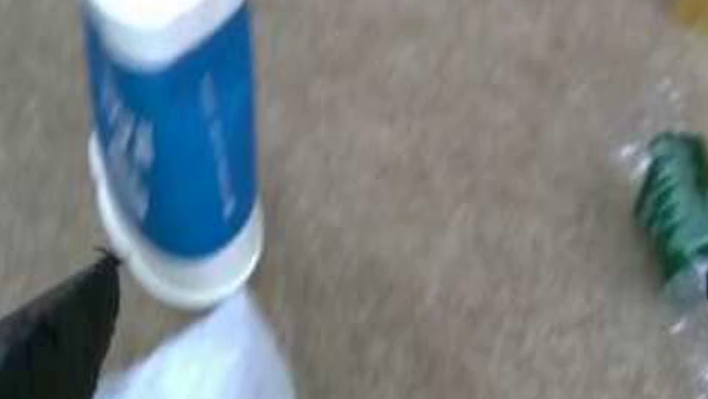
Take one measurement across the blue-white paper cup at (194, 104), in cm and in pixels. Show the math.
Actual span: about 7.0 cm
Endpoints: (92, 113), (257, 100)
Span in pixels = sqrt((257 - 92)^2 + (113 - 100)^2) = 166 px
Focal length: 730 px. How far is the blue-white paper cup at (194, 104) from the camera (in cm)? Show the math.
Depth = focal length * actual span / span in pixels = 730 * 7.0 / 166 = 30.8 cm
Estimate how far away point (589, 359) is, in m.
0.383
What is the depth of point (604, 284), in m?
0.407
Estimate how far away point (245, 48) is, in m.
0.306
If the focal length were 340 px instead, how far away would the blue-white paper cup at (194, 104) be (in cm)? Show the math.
Depth = focal length * actual span / span in pixels = 340 * 7.0 / 166 = 14.3 cm
